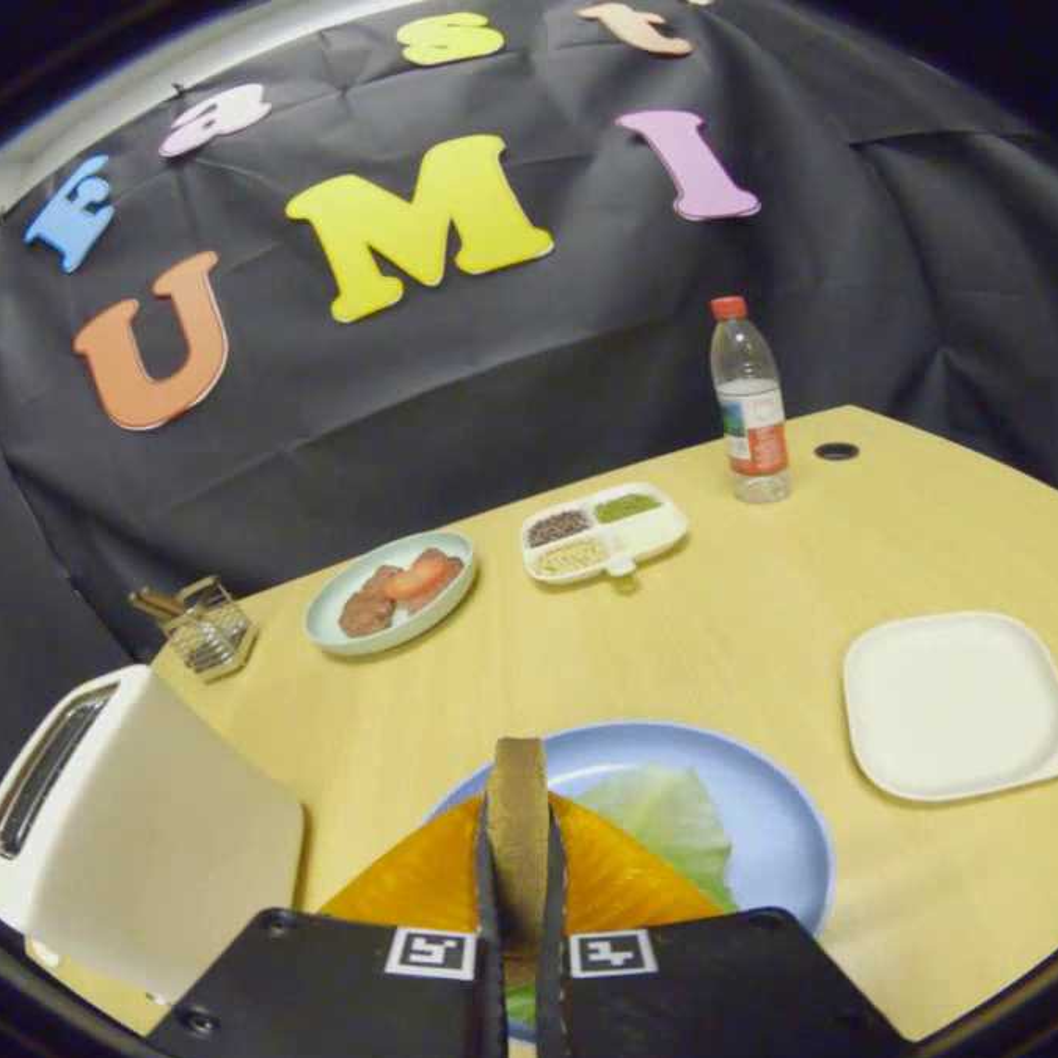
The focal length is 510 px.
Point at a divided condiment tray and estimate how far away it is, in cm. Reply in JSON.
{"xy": [603, 532], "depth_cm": 49.4}
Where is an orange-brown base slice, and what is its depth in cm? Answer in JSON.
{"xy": [617, 889], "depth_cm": 8.6}
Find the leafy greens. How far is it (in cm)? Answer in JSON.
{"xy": [672, 817], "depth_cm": 19.9}
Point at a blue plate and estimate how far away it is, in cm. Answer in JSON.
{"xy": [774, 817], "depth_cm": 17.9}
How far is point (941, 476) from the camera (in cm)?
39.9
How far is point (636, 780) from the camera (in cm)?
22.5
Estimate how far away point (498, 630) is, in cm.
42.3
